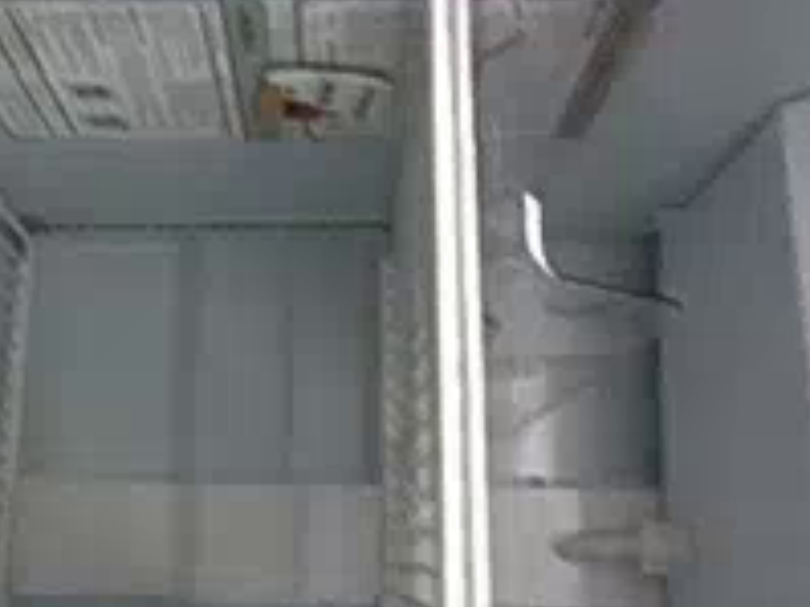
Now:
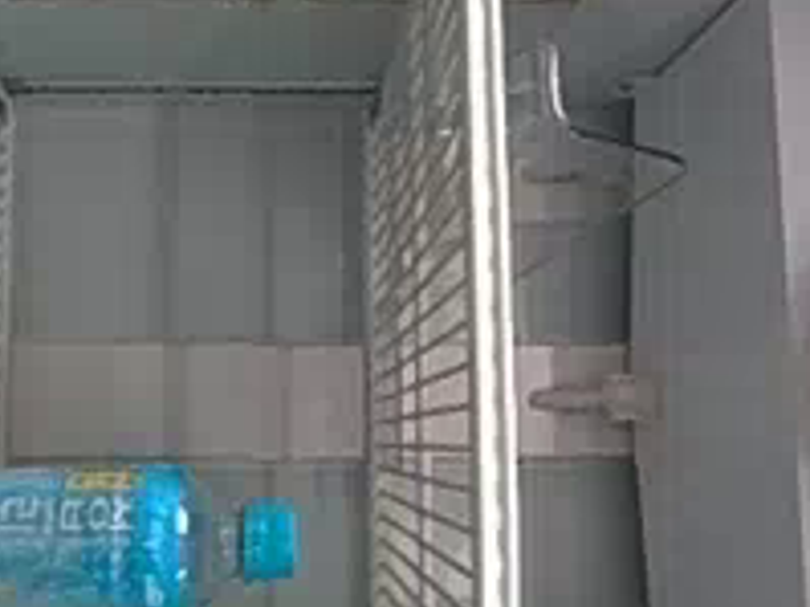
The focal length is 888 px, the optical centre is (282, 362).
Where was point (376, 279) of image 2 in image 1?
[390, 414]
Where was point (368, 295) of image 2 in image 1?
[384, 431]
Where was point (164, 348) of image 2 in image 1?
[175, 486]
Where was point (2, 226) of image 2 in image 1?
[14, 359]
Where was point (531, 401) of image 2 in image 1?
[556, 549]
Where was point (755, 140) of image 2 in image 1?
[778, 279]
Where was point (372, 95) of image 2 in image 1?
[383, 229]
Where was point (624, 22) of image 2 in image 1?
[638, 159]
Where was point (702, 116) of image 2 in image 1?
[725, 252]
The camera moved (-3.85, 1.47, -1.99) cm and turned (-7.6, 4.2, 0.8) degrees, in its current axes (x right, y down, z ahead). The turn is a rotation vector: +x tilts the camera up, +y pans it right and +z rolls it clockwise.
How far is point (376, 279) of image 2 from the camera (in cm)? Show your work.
In image 1: (390, 414)
Lens distortion: small
Without the rotation = (390, 414) rotated by (7.6, -4.2, -0.8) degrees = (324, 295)
Shift in x = 324 - 376 = -52 px
Pixels from centre = 324 - 282 = 42 px
Depth = (focal length * move right - pixels from centre * move ahead) / shift = (888 * (-3.85) - 42 * (-1.99)) / (-52) = (-3418.8 - (-83.58)) / (-52) = -3335.22 / (-52) = 64.1 cm
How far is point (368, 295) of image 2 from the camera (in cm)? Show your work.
In image 1: (384, 431)
Lens distortion: small
Without the rotation = (384, 431) rotated by (7.6, -4.2, -0.8) degrees = (318, 312)
Shift in x = 318 - 368 = -50 px
Pixels from centre = 318 - 282 = 36 px
Depth = (focal length * move right - pixels from centre * move ahead) / shift = (888 * (-3.85) - 36 * (-1.99)) / (-50) = (-3418.8 - (-71.64)) / (-50) = -3347.16 / (-50) = 66.9 cm
